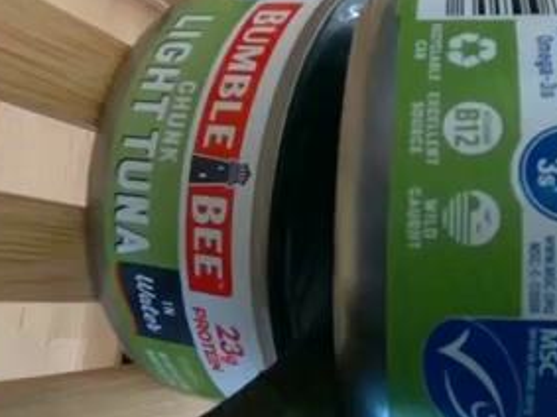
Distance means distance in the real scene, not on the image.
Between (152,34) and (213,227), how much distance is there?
0.128 feet

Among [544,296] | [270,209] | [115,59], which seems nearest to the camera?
[544,296]

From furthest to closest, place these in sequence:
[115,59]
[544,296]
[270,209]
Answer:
[115,59]
[270,209]
[544,296]

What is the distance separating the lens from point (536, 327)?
65 mm

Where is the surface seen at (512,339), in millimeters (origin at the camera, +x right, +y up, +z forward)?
(25, -14, 66)

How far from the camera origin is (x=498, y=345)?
0.066 meters

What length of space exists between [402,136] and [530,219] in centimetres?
1.7

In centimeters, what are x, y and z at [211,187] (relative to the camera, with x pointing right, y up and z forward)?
(-0.9, 0.3, 10.0)

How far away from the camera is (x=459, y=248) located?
0.221 ft

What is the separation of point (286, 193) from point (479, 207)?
3.6 cm

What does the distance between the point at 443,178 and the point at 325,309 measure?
3.8 cm

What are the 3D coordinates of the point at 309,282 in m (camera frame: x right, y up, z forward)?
(0.005, -0.011, 0.099)

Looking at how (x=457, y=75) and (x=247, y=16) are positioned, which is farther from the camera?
(x=247, y=16)

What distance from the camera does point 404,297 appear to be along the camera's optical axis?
0.069 m

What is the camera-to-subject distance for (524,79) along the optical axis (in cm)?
7.2

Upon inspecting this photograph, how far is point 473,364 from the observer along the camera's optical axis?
67 mm

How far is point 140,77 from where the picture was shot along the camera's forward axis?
11.2cm

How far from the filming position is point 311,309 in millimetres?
100

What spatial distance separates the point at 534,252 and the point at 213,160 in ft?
0.172

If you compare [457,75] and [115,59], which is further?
[115,59]

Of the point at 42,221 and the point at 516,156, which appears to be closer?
the point at 516,156

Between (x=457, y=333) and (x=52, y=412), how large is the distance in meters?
0.070

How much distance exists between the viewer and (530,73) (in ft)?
0.237
